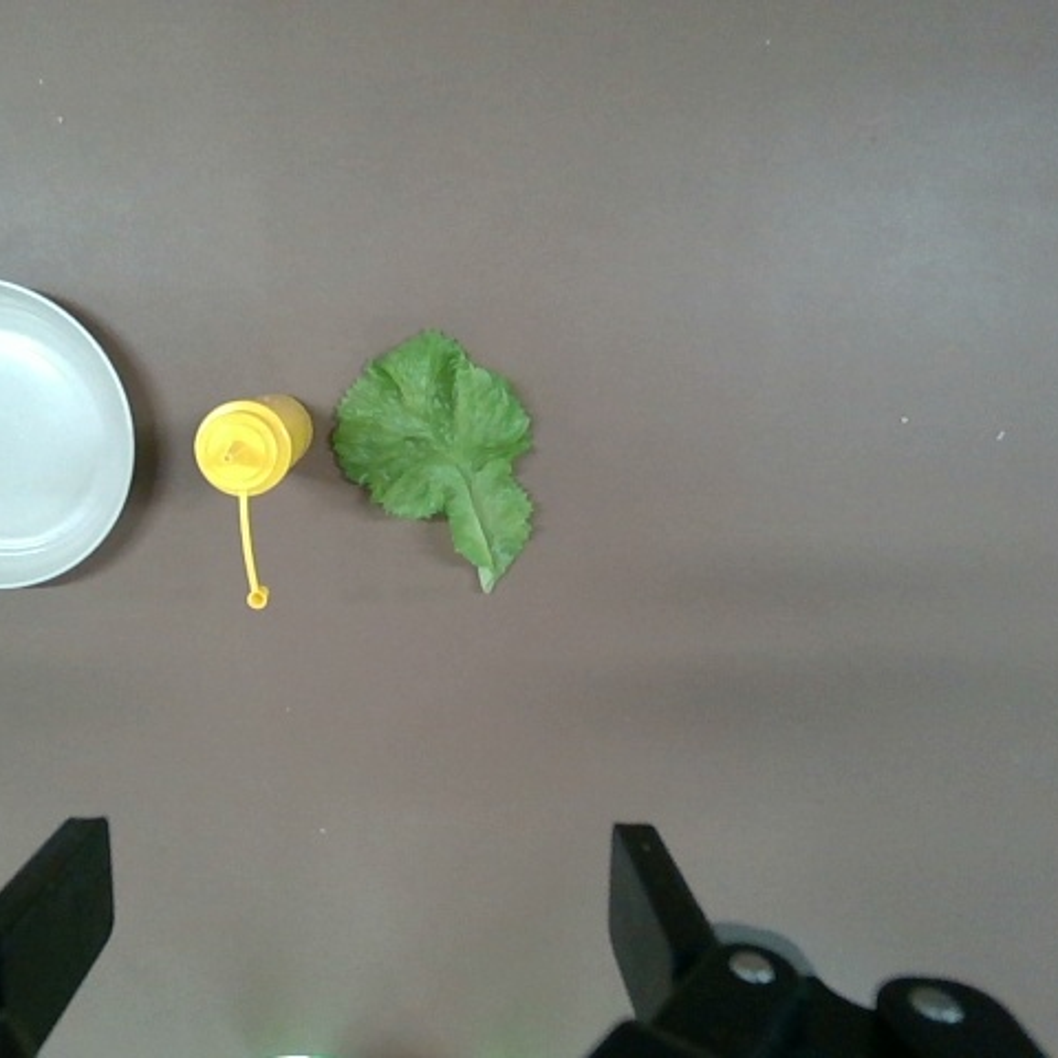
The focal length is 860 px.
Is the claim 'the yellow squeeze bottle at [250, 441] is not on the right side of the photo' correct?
Yes
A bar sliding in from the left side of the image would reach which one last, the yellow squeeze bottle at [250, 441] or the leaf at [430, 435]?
The leaf
